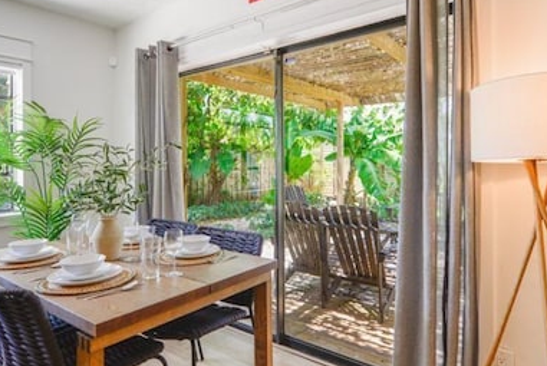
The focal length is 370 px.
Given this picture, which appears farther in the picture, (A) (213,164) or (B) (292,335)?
(A) (213,164)

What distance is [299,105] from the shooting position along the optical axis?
2692 mm

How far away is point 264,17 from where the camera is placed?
247 centimetres

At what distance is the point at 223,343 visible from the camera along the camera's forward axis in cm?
270

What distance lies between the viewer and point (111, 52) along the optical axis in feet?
12.1

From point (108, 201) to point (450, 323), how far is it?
1.66 m

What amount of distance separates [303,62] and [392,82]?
63cm

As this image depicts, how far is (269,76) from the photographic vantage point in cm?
272

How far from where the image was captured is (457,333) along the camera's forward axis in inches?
62.9

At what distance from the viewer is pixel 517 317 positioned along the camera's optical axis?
1.65 meters

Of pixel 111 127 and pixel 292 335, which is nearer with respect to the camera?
pixel 292 335

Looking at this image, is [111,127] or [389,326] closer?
[389,326]

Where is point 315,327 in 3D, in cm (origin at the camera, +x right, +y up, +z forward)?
(30, -104, 270)

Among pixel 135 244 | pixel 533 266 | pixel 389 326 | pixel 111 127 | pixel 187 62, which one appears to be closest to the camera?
pixel 533 266

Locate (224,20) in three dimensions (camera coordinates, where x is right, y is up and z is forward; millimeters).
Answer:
(-356, 1196, 2687)

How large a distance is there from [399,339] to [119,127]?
123 inches

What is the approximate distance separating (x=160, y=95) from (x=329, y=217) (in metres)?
1.69

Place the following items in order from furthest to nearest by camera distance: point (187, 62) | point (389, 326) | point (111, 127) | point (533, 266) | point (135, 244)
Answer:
point (111, 127) → point (187, 62) → point (389, 326) → point (135, 244) → point (533, 266)

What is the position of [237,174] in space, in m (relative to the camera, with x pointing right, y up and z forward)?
(-0.29, 0.08, 3.07)

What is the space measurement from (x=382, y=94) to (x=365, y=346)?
66.6 inches

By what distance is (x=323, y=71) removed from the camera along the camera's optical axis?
2.69 metres

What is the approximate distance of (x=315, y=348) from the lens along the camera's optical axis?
2.46 m

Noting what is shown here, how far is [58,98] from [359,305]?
3.12 m
